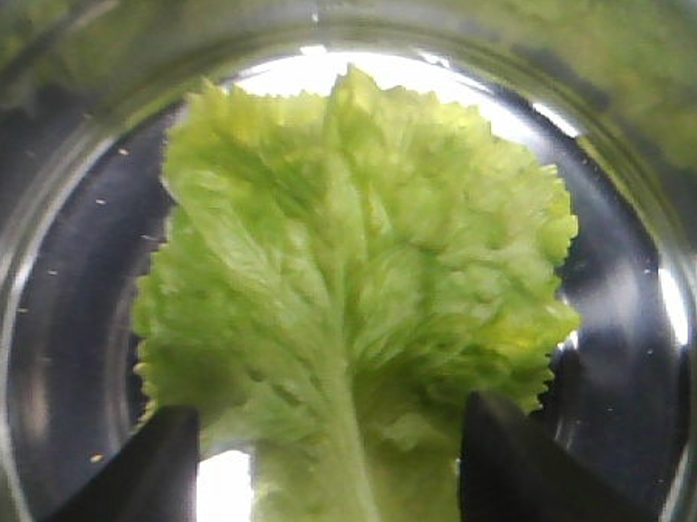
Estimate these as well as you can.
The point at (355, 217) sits 20.7 cm from the camera.
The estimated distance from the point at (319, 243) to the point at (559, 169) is 6.4 cm.
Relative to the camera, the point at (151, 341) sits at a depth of 19.3 cm.
